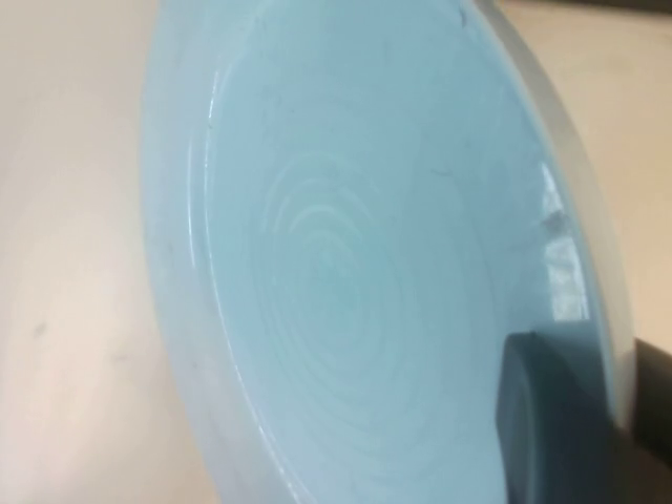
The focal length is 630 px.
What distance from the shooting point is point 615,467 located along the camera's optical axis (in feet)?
0.234

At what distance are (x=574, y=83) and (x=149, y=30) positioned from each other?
25.9 centimetres

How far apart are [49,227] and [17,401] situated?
0.127 m

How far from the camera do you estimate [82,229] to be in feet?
1.375

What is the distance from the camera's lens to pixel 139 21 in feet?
1.307

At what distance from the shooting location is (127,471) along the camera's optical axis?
386 mm

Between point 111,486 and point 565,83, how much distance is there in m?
0.340

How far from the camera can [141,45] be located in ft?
1.304

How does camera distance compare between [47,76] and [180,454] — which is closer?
[180,454]

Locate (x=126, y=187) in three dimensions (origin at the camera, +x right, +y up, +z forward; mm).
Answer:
(-126, 45, 398)

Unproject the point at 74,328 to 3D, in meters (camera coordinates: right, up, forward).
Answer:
(-0.166, -0.045, 0.419)

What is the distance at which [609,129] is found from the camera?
248mm

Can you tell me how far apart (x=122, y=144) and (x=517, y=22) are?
0.249 meters

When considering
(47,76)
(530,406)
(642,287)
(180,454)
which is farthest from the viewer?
(47,76)

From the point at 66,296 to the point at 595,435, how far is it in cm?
40.2

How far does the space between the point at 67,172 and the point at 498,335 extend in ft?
1.219

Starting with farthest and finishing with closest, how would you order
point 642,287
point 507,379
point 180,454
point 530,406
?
1. point 180,454
2. point 642,287
3. point 507,379
4. point 530,406

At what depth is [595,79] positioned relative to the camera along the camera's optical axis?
0.253 m

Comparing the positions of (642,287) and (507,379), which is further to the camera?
(642,287)

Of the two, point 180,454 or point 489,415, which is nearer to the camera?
point 489,415

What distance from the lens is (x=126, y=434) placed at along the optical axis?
1.273ft

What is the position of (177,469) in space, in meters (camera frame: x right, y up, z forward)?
(-0.085, -0.120, 0.363)

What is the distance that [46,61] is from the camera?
0.444 meters
